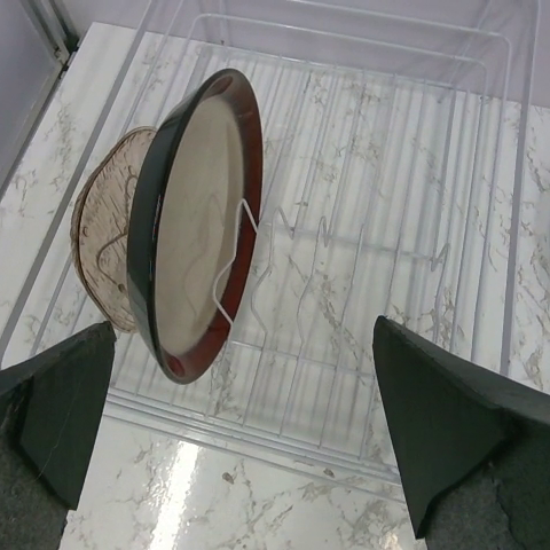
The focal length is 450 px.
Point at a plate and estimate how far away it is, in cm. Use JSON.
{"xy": [190, 229], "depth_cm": 29.4}
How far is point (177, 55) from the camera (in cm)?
49.5
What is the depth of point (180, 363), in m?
0.291
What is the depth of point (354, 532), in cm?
33.6
